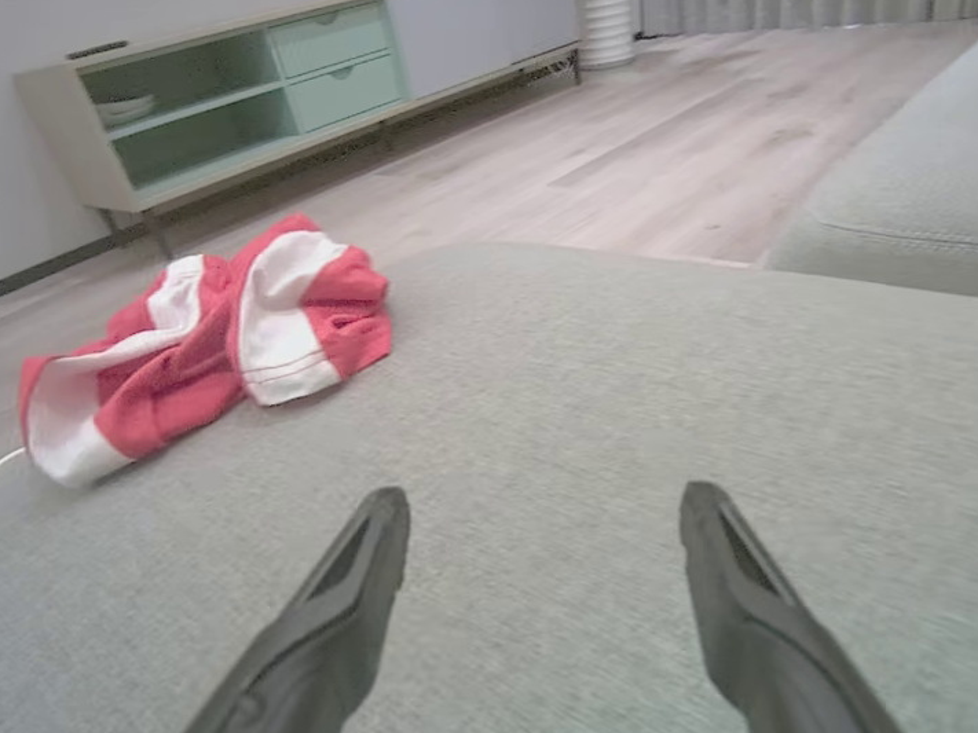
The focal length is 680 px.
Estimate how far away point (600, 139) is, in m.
2.127
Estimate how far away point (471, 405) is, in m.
0.287
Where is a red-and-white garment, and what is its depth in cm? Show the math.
Position in the image: (255, 326)
Opposite edges: (21, 415), (378, 273)
Span in pixels = √((378 − 21)² + (415 − 273)²) = 384 px
True span ≈ 17.5 cm
Distance from the camera = focal length × true span / span in pixels = 680 × 17.5 / 384 = 31.0 cm
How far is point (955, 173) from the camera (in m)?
0.474
